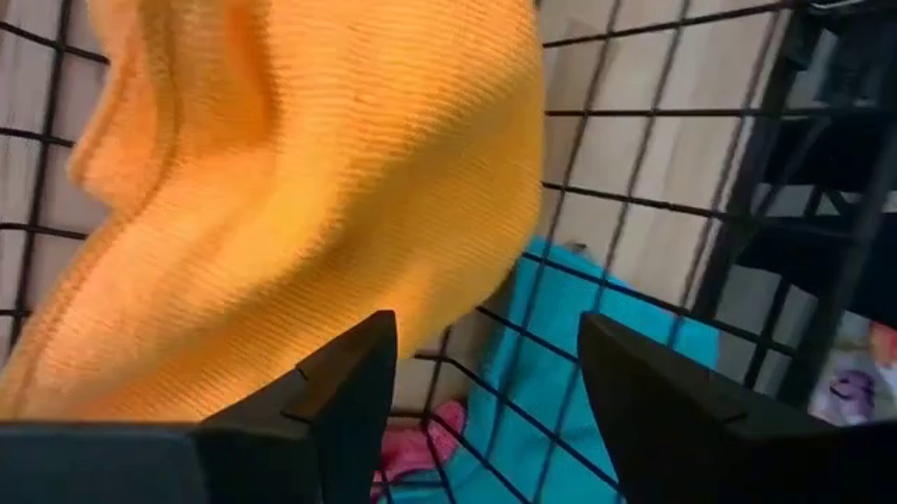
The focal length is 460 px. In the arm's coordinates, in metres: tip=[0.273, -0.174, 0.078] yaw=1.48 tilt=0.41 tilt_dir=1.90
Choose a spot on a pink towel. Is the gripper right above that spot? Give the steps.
Pink towel: at (407, 455)
Going straight down, the gripper lands at: (393, 262)
Offset right in the picture ~ 0.002 m
Offset up in the picture ~ -0.090 m
Picture right, in the arm's axes = (cos(yaw), sin(yaw)) = (cos(1.48), sin(1.48)) = (0.091, 0.996)
Picture up, in the arm's axes = (-sin(yaw), cos(yaw)) = (-0.996, 0.091)
Move = offset right * picture right + offset up * picture up = 0.002 * (0.091, 0.996) + (-0.090) * (-0.996, 0.091) = (0.090, -0.006) m
Goal = tip + move = (0.273, -0.174) + (0.090, -0.006) = (0.363, -0.180) m
Distance to move = sqrt(0.090**2 + (-0.006)**2) = 0.090 m
Lined up (within 0.02 m)? 0.090 >= 0.02, so no
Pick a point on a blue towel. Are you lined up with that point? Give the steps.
Blue towel: at (534, 382)
Going straight down, the gripper lands at: (393, 262)
Offset right in the picture ~ 0.074 m
Offset up in the picture ~ -0.069 m
Picture right, in the arm's axes = (cos(yaw), sin(yaw)) = (cos(1.48), sin(1.48)) = (0.091, 0.996)
Picture up, in the arm's axes = (-sin(yaw), cos(yaw)) = (-0.996, 0.091)
Move = offset right * picture right + offset up * picture up = 0.074 * (0.091, 0.996) + (-0.069) * (-0.996, 0.091) = (0.075, 0.067) m
Goal = tip + move = (0.273, -0.174) + (0.075, 0.067) = (0.348, -0.107) m
Distance to move = sqrt(0.075**2 + 0.067**2) = 0.101 m
Lined up (within 0.02 m)? 0.101 >= 0.02, so no
